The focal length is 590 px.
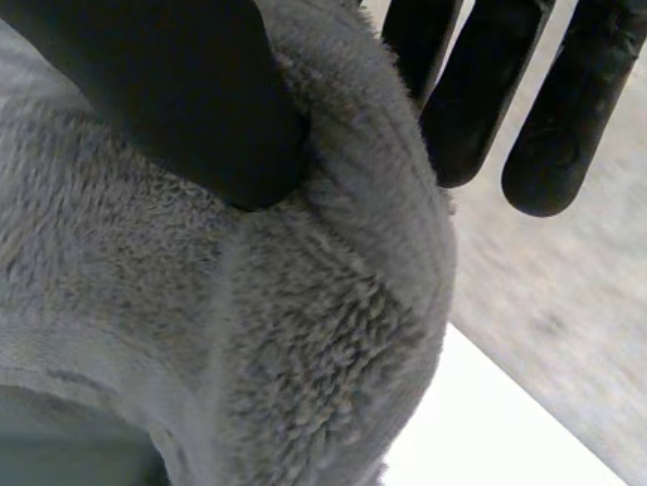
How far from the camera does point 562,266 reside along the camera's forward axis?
0.59m

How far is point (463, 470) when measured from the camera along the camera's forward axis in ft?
1.39

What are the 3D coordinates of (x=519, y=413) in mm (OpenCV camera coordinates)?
(187, 162, 562)

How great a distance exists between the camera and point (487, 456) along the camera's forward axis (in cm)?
46.0

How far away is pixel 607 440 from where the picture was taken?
578mm

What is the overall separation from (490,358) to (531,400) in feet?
0.19

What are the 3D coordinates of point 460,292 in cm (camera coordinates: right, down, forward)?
(15.1, 5.4, 64.5)

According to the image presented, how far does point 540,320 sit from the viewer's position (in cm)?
60.4

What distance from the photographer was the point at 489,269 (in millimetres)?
628

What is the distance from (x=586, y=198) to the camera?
573 mm

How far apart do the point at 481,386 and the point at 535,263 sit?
0.14 meters

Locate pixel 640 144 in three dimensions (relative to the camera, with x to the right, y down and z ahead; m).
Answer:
(0.307, -0.095, 0.545)

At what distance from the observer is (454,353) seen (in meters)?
0.59

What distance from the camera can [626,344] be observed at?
22.18 inches
